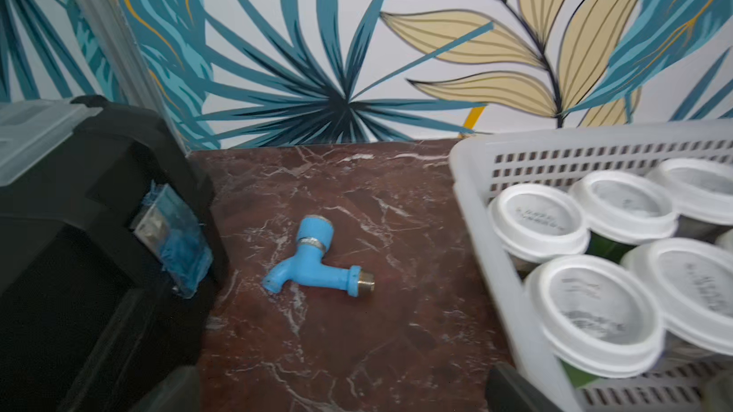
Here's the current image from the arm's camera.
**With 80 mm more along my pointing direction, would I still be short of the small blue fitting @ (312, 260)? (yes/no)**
yes

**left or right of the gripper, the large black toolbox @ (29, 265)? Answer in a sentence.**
The side of the gripper that the large black toolbox @ (29, 265) is on is the left.

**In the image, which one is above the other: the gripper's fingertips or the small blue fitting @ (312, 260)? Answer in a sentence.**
In the image, the small blue fitting @ (312, 260) is above the gripper's fingertips.

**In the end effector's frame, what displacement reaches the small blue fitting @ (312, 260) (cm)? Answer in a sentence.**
The TCP reaches the small blue fitting @ (312, 260) after a tool-frame translation of 2.9 cm to the left, 9.2 cm down and 18.3 cm forward.

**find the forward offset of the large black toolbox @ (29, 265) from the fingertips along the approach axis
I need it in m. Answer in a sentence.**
The forward distance from the fingertips along the tool axis to the large black toolbox @ (29, 265) is 0.043 m.

